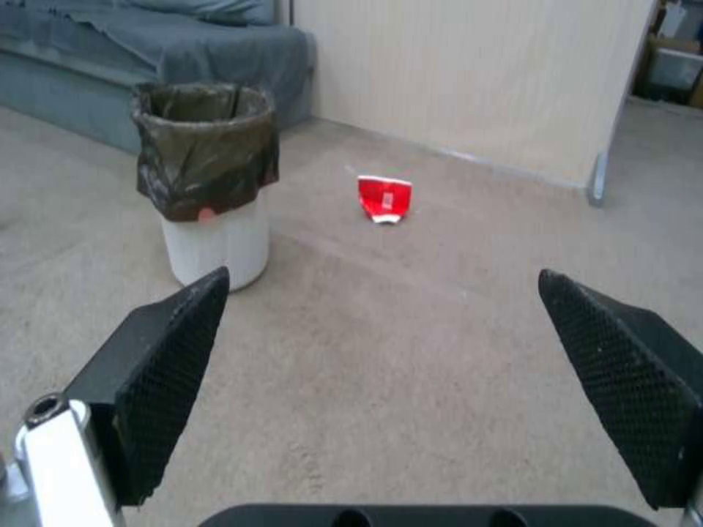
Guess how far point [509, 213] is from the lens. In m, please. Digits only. 1.069
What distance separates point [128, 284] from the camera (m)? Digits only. 0.665
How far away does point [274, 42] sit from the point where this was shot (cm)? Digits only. 132.0
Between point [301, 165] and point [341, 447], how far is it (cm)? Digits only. 89.7
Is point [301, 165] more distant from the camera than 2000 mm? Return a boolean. False
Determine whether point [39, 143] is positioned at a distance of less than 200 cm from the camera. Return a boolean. True
